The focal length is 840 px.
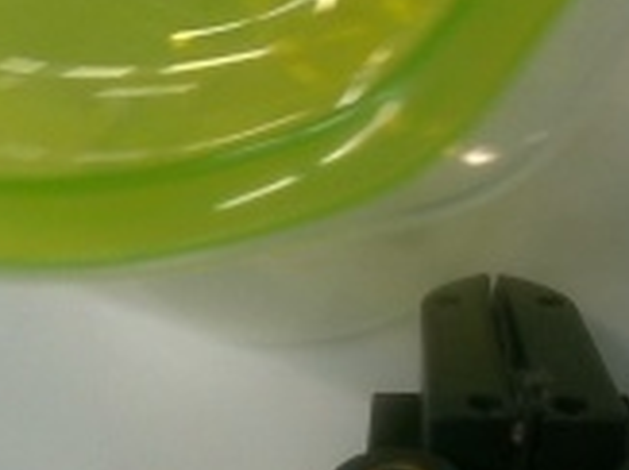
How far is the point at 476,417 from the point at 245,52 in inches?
3.33

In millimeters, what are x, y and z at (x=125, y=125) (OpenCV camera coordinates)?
(-29, -17, 138)

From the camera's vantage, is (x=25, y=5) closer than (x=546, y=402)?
No

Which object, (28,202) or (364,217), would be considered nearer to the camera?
(364,217)

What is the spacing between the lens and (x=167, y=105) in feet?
0.451

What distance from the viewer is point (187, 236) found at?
0.387 feet

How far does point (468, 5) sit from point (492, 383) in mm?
70

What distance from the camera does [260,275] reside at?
0.363ft

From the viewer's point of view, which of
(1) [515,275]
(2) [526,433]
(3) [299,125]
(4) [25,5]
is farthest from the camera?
(4) [25,5]

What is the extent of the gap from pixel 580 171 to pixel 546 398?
5.1 centimetres

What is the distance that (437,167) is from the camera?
114 millimetres

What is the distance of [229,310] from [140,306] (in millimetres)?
16

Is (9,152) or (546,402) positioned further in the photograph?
(9,152)

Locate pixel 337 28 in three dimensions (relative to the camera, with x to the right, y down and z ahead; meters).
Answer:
(0.004, -0.032, 0.135)

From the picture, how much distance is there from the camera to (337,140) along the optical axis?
11.9 cm

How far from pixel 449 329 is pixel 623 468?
2.5cm

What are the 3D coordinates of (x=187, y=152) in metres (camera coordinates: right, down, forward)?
(-0.018, -0.012, 0.129)

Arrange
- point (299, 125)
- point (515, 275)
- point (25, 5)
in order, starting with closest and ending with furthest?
point (515, 275)
point (299, 125)
point (25, 5)

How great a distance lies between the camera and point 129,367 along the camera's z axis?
0.127 metres

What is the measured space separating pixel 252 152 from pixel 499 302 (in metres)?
0.046

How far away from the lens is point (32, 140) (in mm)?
145

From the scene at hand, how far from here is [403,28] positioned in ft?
0.425

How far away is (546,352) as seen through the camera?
8.0 centimetres
